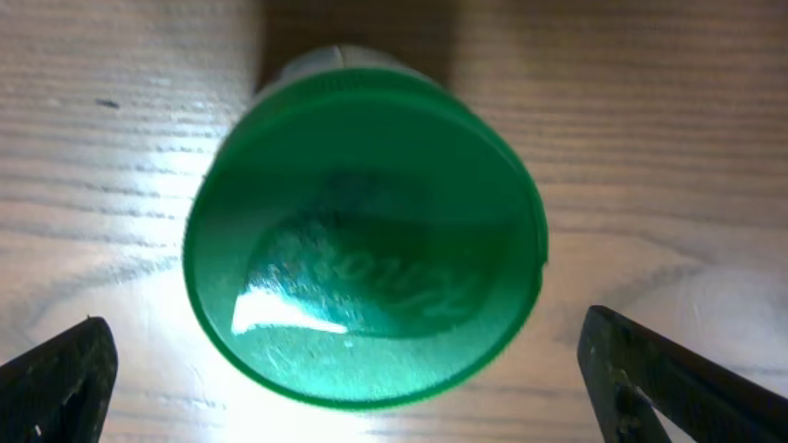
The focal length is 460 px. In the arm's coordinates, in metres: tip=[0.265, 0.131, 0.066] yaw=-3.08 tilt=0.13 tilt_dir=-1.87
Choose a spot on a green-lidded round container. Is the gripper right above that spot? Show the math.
Green-lidded round container: pixel (364, 273)
Going straight down, the gripper lands at: (329, 215)
Gap right in the picture ≈ 0.005 m
Gap up in the picture ≈ 0.021 m (measured in the arm's xy plane; from this camera angle, the point appears below the landing spot)
Picture right, in the arm's axes = (cos(yaw), sin(yaw)) = (cos(-3.08), sin(-3.08)) = (-0.998, -0.062)
Picture up, in the arm's axes = (-sin(yaw), cos(yaw)) = (0.062, -0.998)
Move = gap right · picture right + gap up · picture up = 0.005 · (-0.998, -0.062) + 0.021 · (0.062, -0.998) = (-0.004, -0.021) m
Goal = tip + move = (0.265, 0.131) + (-0.004, -0.021) = (0.261, 0.110) m
Length of the move = √((-0.004)² + (-0.021)²) = 0.021 m
Lined up (within 0.02 m)? 0.021 ≥ 0.02, so no
